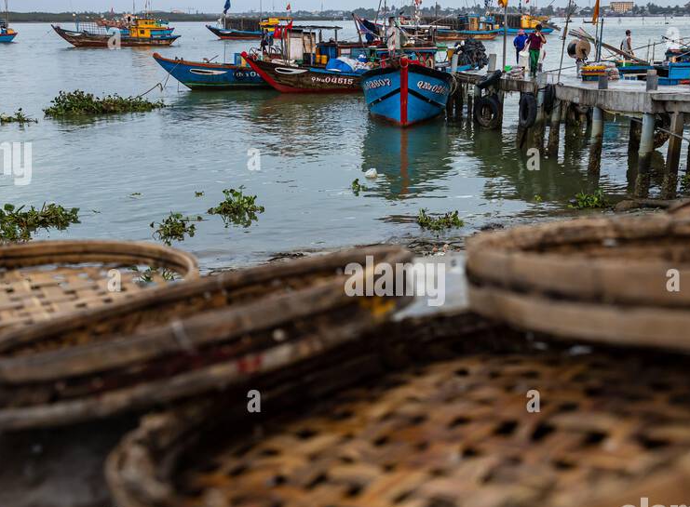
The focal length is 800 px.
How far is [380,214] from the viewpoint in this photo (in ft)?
49.2

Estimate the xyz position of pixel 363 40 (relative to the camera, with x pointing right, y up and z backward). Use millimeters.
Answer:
(1315, 14074, -54683)

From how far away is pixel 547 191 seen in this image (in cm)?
1714

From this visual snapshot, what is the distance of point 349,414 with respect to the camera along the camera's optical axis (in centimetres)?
250

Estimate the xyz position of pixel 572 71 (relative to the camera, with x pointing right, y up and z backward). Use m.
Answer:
(9.45, 7.54, -33.50)

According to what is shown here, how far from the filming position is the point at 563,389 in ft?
7.79

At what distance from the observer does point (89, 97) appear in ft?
102

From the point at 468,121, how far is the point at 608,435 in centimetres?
2620

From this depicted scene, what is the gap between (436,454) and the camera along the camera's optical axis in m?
2.08

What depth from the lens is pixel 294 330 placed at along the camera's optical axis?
2.50 m

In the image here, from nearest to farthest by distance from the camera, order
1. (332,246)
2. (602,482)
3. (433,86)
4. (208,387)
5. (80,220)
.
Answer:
(602,482)
(208,387)
(332,246)
(80,220)
(433,86)

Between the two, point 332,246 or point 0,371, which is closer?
point 0,371

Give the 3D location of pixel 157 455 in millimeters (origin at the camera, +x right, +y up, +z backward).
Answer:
(-513, -555, -2195)

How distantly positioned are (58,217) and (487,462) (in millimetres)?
12777

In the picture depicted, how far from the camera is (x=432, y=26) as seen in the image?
5297cm

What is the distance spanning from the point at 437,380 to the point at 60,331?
4.66 feet

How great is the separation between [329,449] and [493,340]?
3.35 feet

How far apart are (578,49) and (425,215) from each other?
11.4 metres

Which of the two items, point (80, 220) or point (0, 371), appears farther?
point (80, 220)

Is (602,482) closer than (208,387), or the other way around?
(602,482)

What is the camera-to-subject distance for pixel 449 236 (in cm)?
1234

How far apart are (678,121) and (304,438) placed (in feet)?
46.1

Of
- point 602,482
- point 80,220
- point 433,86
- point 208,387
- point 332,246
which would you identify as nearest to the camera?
point 602,482
